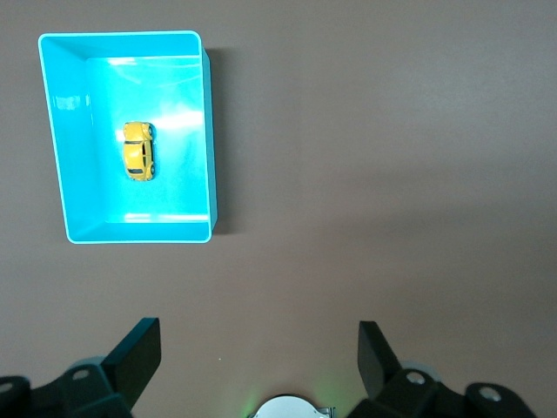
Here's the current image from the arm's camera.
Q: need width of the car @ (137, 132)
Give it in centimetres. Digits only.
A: 4.7
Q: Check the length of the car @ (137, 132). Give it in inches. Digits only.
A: 4.0
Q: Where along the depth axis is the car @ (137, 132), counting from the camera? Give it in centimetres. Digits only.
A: 58.9
